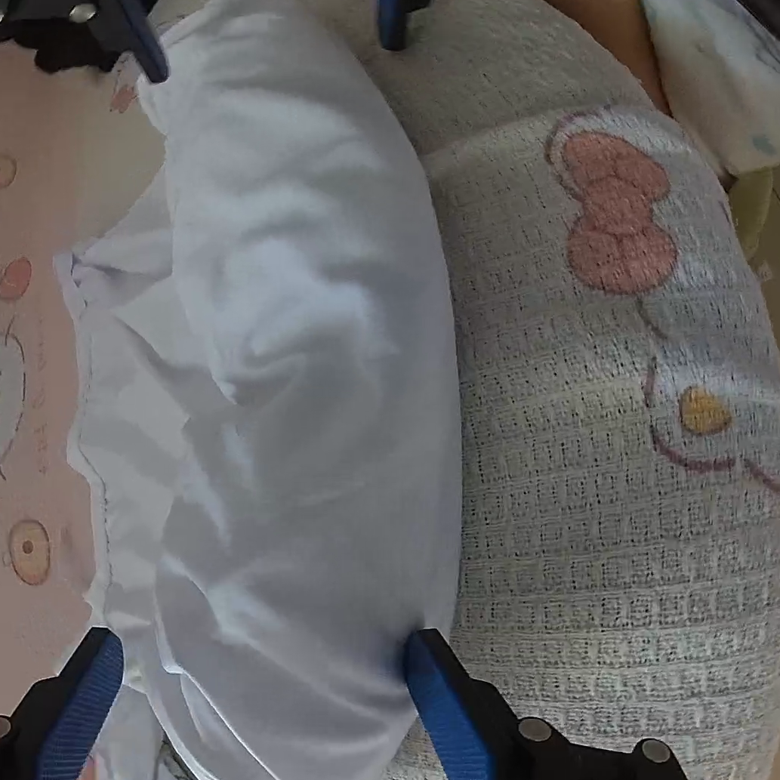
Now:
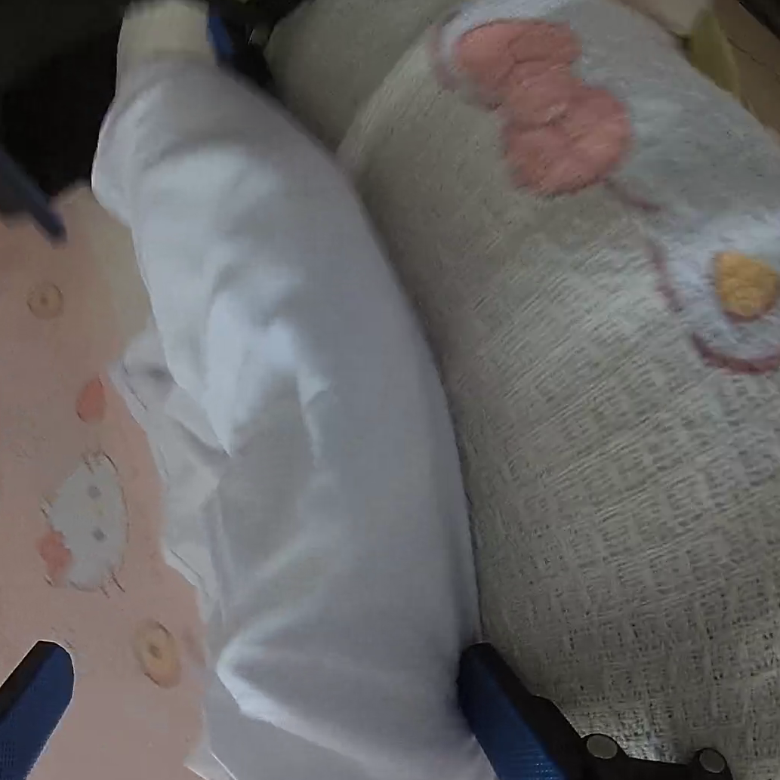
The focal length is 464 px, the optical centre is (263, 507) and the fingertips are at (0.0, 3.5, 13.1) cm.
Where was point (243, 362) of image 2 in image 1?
[280, 303]
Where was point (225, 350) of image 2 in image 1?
[259, 286]
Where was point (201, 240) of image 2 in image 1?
[270, 170]
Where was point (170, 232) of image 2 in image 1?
[230, 155]
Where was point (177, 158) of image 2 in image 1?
[267, 91]
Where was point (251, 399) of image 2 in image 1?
[277, 337]
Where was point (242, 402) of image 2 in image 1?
[264, 337]
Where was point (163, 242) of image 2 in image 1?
[216, 162]
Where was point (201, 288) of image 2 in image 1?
[244, 219]
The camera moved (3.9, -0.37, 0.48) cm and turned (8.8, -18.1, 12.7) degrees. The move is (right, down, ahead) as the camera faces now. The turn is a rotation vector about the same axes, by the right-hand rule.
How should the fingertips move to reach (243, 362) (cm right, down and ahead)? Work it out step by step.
Same point in image 1: (280, 303)
Lens distortion: small
Without the rotation = (280, 303) rotated by (-8.8, 18.1, -12.7) degrees = (389, 361)
Parallax in x = 389 - 243 = 146 px
Pixels from centre = 389 - 263 = 126 px
Depth = (focal length * move right - pixels from centre * move ahead) / parallax = (464 * 3.9 - 126 * 0.48) / 146 = (1809.6 - 60.48) / 146 = 1749.12 / 146 = 12.0 cm
Right of the camera: about -0.5 cm
Down from the camera: about -3.9 cm
From the fingertips = (right, down, depth) - fingertips = (-0.5, -3.9, 12.0) - (0.0, 3.5, 13.1) = (-0.5, -7.4, -1.1) cm
Between the fingers? no
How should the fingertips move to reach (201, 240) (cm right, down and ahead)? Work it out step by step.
Same point in image 1: (270, 170)
Lens distortion: noticeable, but triangulation still works here
Without the rotation = (270, 170) rotated by (-8.8, 18.1, -12.7) degrees = (349, 251)
Parallax in x = 349 - 201 = 148 px
Pixels from centre = 349 - 263 = 86 px
Depth = (focal length * move right - pixels from centre * move ahead) / parallax = (464 * 3.9 - 86 * 0.48) / 148 = (1809.6 - 41.28) / 148 = 1768.32 / 148 = 11.9 cm
Right of the camera: about -1.8 cm
Down from the camera: about -7.8 cm
From the fingertips = (right, down, depth) - fingertips = (-1.8, -7.8, 11.9) - (0.0, 3.5, 13.1) = (-1.8, -11.3, -1.2) cm
Between the fingers? no
